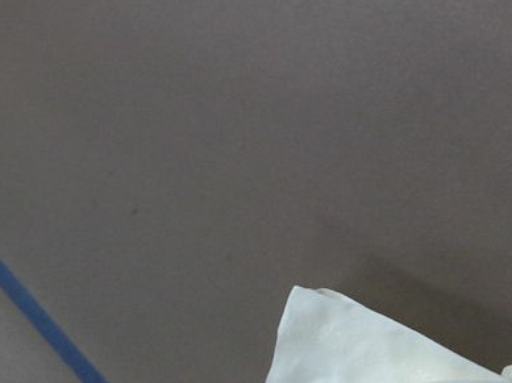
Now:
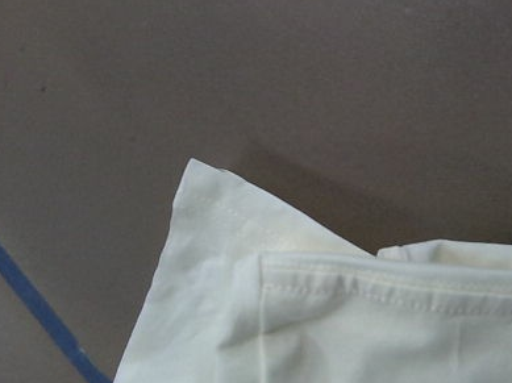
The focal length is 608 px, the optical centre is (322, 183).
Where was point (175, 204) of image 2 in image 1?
[280, 330]
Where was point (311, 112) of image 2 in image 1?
[415, 228]
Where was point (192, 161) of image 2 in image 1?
[297, 288]
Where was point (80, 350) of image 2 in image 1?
out of view
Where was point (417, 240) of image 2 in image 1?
out of view
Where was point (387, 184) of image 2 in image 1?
[499, 297]
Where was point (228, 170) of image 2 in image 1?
[333, 287]
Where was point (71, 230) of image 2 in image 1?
[170, 352]
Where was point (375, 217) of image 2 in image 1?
[489, 330]
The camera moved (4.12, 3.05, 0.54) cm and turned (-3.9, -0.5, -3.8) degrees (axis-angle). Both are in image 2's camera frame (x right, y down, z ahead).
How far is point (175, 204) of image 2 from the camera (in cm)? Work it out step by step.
Match in image 1: (280, 330)
Lens distortion: small
Corrected for the turn = (280, 330) rotated by (3.9, 0.5, 3.8) degrees = (278, 284)
Shift in x = 278 - 175 = 103 px
Pixels from centre = 278 - 322 = -44 px
Depth = (focal length * move right - pixels from centre * move ahead) / shift = (608 * 4.12 - (-44) * 0.54) / 103 = (2504.96 - (-23.76)) / 103 = 2528.72 / 103 = 24.6 cm
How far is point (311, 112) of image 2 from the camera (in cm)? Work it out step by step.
Match in image 1: (415, 228)
Lens distortion: small
Corrected for the turn = (415, 228) rotated by (3.9, 0.5, 3.8) degrees = (418, 193)
Shift in x = 418 - 311 = 107 px
Pixels from centre = 418 - 322 = 96 px
Depth = (focal length * move right - pixels from centre * move ahead) / shift = (608 * 4.12 - 96 * 0.54) / 107 = (2504.96 - 51.84) / 107 = 2453.12 / 107 = 22.9 cm
